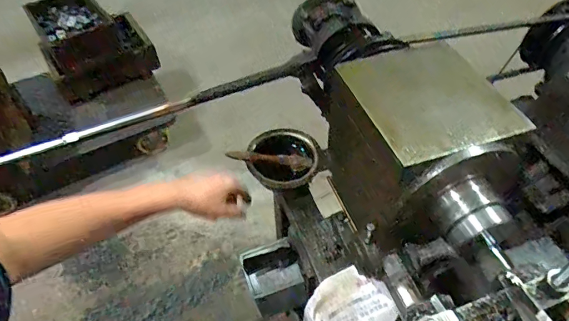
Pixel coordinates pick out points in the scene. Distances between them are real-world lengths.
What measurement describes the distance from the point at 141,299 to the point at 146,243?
0.677 feet

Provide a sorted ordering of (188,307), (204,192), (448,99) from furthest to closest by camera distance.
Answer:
(188,307) > (448,99) > (204,192)

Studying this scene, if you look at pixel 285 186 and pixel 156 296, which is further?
pixel 156 296

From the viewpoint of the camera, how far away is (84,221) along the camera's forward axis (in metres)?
0.473

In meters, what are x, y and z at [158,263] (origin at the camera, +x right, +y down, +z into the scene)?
(-0.431, 0.351, 1.399)

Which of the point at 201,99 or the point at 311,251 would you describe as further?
the point at 311,251

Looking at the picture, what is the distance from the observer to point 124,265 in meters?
1.389

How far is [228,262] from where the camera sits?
139.0cm

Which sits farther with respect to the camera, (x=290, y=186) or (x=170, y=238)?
(x=170, y=238)

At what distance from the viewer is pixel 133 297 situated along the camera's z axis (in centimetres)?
134.5

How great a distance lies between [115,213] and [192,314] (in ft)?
3.131

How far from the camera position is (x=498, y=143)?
1.376ft

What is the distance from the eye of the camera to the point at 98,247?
1.407 metres

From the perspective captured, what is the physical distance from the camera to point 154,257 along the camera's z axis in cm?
141.6

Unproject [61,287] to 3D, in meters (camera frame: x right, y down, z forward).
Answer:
(-0.735, 0.419, 1.350)

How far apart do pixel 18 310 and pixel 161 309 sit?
1.449 feet

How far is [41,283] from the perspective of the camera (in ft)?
4.405

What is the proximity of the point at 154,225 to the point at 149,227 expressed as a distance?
0.060ft

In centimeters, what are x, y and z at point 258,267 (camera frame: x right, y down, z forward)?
(-4.5, 18.2, 69.7)

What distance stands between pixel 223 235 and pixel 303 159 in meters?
0.868

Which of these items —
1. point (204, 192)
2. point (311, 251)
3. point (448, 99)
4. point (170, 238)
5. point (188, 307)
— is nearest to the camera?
point (204, 192)

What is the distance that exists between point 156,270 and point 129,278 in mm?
93

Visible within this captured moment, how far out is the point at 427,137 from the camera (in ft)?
2.110
